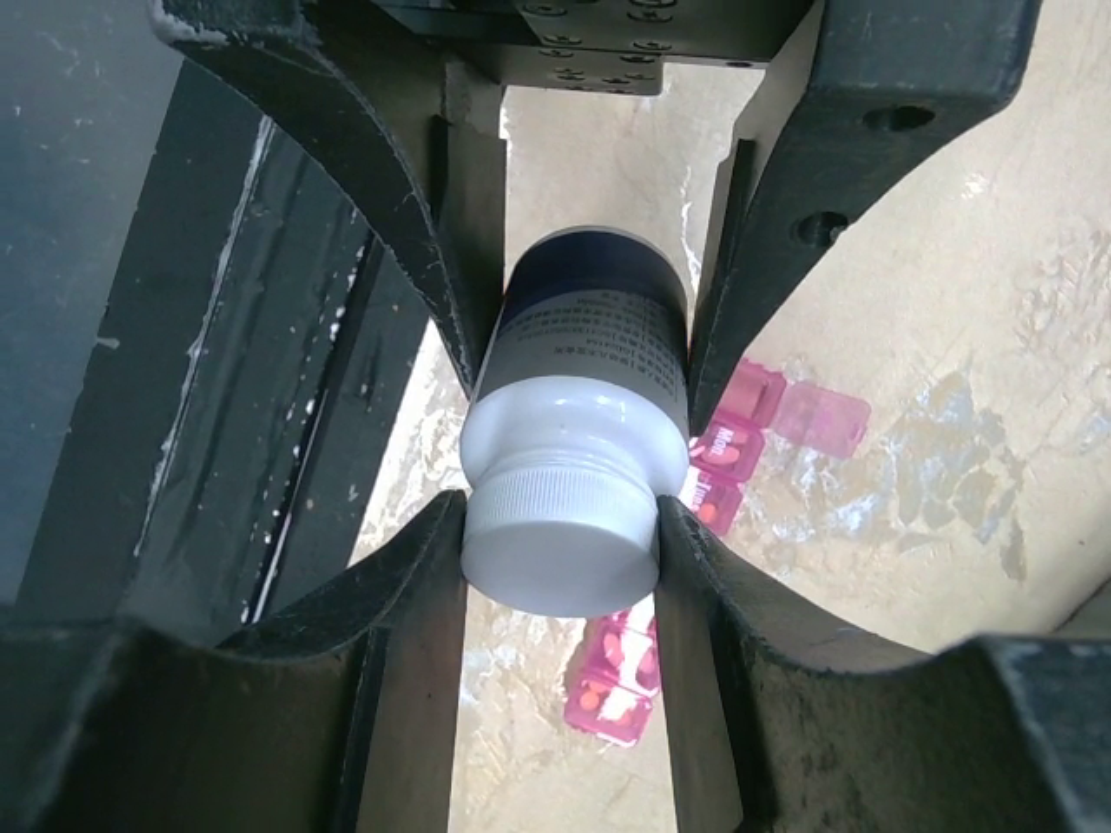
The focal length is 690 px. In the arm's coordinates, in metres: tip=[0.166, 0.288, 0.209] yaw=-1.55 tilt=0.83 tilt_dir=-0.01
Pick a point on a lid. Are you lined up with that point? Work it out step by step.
Lid: pixel (558, 537)
Where the gripper would land, going straight down: (562, 509)
Offset right in the image ≈ -0.001 m
Offset up in the image ≈ -0.001 m
Image right, in the arm's axes = (cos(yaw), sin(yaw)) = (cos(-1.55), sin(-1.55)) = (0.021, -1.000)
Image up, in the arm's axes = (-sin(yaw), cos(yaw)) = (1.000, 0.021)
Move = offset right * image right + offset up * image up = -0.001 * (0.021, -1.000) + (-0.001) * (1.000, 0.021) = (-0.001, 0.001) m
Goal = tip + move = (0.166, 0.288) + (-0.001, 0.001) = (0.165, 0.289) m
Length of the move = sqrt((-0.001)^2 + 0.001^2) = 0.001 m
Lined up (within 0.02 m)? 0.001 < 0.02, so yes
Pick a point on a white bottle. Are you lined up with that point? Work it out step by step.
White bottle: pixel (573, 443)
Where the gripper would land, going straight down: (562, 509)
Offset right in the image ≈ 0.002 m
Offset up in the image ≈ 0.015 m
Image right, in the arm's axes = (cos(yaw), sin(yaw)) = (cos(-1.55), sin(-1.55)) = (0.021, -1.000)
Image up, in the arm's axes = (-sin(yaw), cos(yaw)) = (1.000, 0.021)
Move = offset right * image right + offset up * image up = 0.002 * (0.021, -1.000) + 0.015 * (1.000, 0.021) = (0.015, -0.002) m
Goal = tip + move = (0.166, 0.288) + (0.015, -0.002) = (0.181, 0.286) m
Length of the move = sqrt(0.015^2 + (-0.002)^2) = 0.015 m
Lined up (within 0.02 m)? 0.015 < 0.02, so yes
